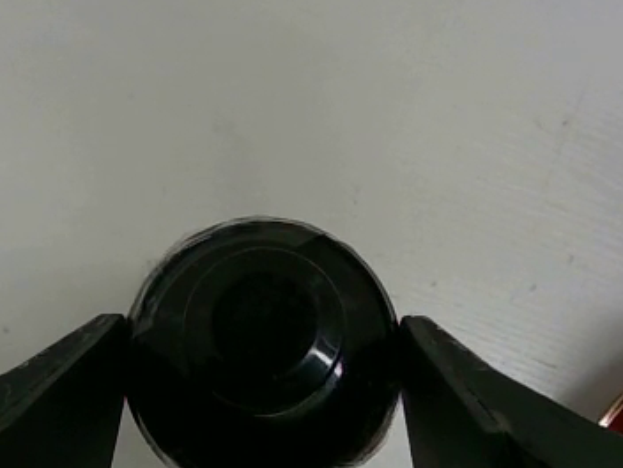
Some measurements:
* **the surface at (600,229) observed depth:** 11in
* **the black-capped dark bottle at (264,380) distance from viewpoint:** 5in
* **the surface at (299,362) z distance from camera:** 5in
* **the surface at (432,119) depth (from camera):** 11in
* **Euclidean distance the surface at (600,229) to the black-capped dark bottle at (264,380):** 8in
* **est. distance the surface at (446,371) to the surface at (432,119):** 8in
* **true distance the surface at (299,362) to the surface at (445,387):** 1in
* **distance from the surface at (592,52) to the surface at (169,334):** 10in
